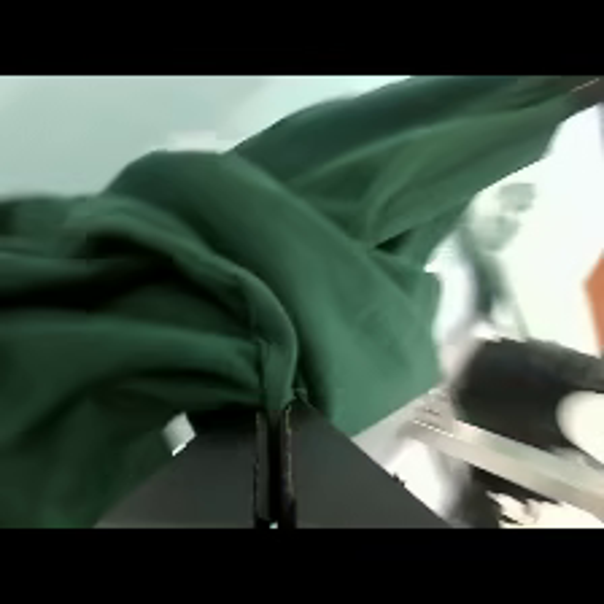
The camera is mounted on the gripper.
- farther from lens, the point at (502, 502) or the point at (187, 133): point at (502, 502)
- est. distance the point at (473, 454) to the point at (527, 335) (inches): 10
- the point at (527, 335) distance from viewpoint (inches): 26
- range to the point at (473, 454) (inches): 18
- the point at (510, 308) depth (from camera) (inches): 25
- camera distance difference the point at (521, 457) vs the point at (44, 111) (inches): 5
